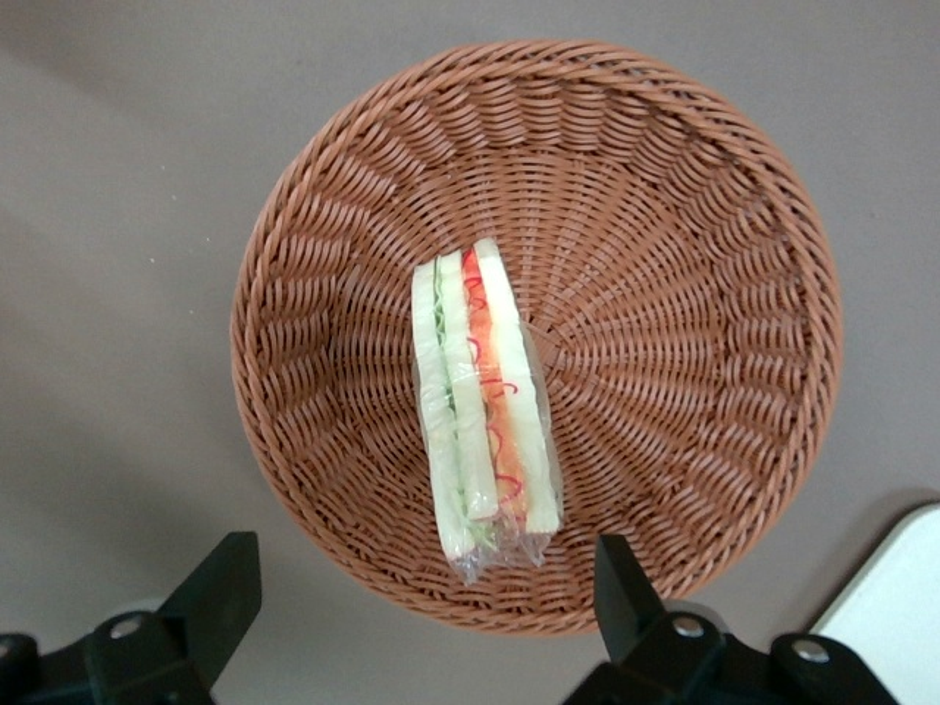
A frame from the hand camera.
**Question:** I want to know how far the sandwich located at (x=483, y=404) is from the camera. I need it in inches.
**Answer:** Approx. 9.3 in

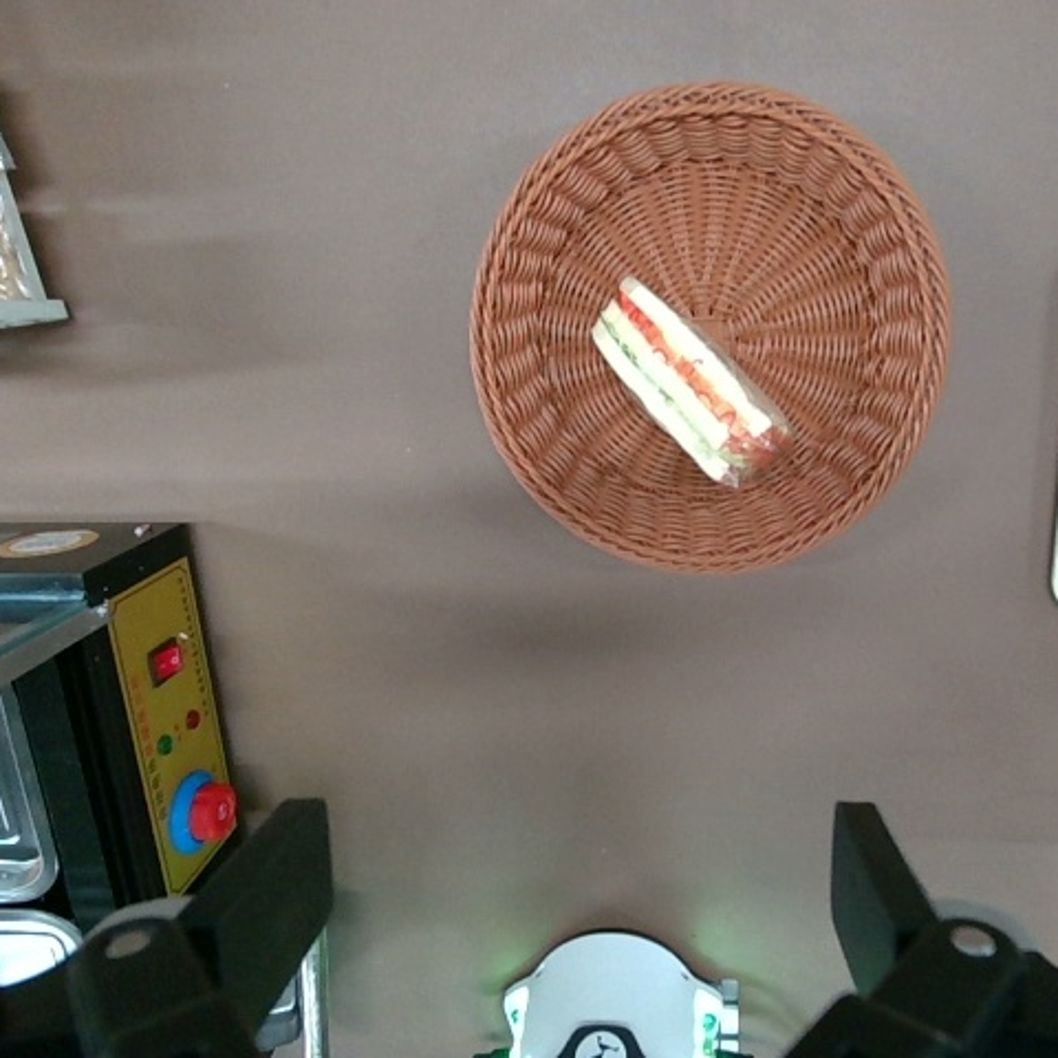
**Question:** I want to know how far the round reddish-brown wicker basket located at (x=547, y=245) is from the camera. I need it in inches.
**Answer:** Approx. 21.2 in

